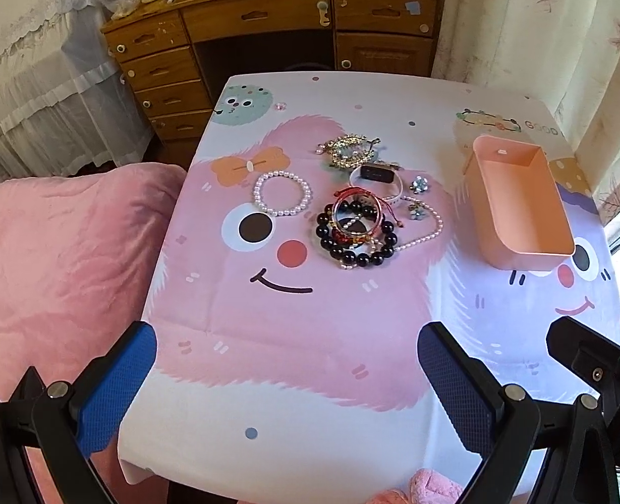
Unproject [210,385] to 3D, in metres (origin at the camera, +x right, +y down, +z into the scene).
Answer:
(-0.102, 0.141, 0.292)

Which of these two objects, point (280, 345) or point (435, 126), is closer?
point (280, 345)

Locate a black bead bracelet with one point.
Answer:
(356, 237)

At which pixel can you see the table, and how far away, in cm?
(300, 348), 30.6 cm

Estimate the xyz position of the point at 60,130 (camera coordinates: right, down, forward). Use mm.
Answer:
(-1156, -561, 1021)

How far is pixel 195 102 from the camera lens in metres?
1.088

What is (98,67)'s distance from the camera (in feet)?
2.820

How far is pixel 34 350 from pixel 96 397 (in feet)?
2.132

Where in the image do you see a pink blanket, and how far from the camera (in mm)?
[23, 258], 529 mm

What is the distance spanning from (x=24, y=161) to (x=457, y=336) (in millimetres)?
1937

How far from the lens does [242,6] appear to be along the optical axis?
729mm

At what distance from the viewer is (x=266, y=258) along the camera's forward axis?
0.353 metres

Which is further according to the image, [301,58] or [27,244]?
[301,58]

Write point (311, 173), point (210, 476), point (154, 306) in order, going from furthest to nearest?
1. point (311, 173)
2. point (154, 306)
3. point (210, 476)

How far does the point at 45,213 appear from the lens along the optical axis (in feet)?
1.909

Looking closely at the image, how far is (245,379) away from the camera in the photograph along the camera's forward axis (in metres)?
0.294

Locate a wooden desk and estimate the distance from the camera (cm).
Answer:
[275, 15], 76.4 cm

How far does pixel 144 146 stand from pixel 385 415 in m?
1.482

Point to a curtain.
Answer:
(563, 20)

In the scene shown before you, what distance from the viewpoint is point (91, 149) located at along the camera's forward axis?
3.826 ft

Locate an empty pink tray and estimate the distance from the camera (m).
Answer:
[520,210], 0.354 m

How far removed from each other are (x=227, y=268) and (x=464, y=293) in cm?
27.1

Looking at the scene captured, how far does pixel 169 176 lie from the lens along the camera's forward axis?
65.1cm
